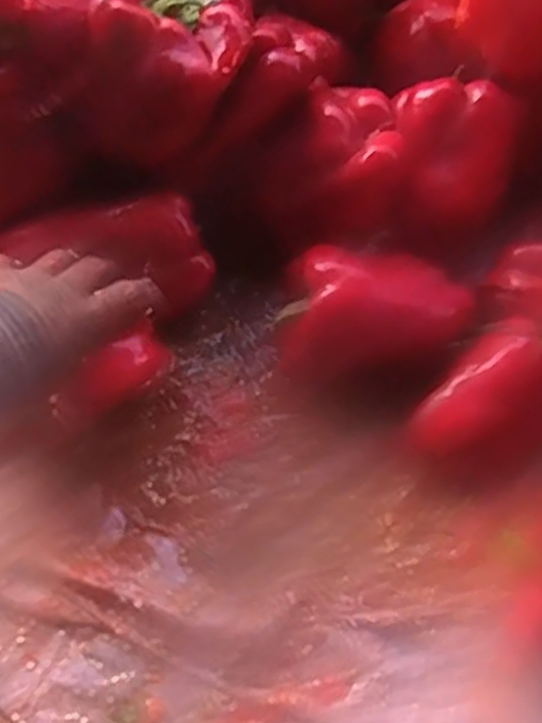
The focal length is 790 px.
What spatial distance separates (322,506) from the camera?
50.7 centimetres

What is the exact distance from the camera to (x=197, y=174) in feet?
1.68

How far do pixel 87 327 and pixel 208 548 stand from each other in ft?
0.53

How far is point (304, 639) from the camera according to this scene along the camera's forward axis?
461 millimetres

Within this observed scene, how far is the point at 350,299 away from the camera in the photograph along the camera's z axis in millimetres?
481

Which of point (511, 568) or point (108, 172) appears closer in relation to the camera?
point (511, 568)

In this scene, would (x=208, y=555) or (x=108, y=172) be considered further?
(x=108, y=172)

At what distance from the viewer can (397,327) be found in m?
0.49

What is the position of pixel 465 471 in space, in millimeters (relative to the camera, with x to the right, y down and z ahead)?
(128, 73, 516)

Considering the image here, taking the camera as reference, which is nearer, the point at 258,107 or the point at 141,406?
the point at 258,107

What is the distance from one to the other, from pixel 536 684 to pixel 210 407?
26.5 cm

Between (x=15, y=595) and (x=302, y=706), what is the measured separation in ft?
0.59

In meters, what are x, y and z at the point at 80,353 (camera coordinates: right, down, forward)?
(-0.106, -0.004, 0.445)

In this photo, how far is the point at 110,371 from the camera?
1.511ft

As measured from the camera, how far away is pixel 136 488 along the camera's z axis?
51.1 centimetres

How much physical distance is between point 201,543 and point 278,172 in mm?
242

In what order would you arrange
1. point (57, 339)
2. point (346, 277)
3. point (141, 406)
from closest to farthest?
point (57, 339) < point (346, 277) < point (141, 406)

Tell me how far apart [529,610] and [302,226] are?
11.19 inches

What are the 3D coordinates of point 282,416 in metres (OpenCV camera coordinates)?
(0.008, 0.037, 0.534)

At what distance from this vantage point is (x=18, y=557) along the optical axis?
48.6cm

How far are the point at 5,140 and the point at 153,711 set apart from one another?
35.2cm

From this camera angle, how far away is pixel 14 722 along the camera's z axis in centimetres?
44.8

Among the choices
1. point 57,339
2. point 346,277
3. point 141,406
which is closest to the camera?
point 57,339
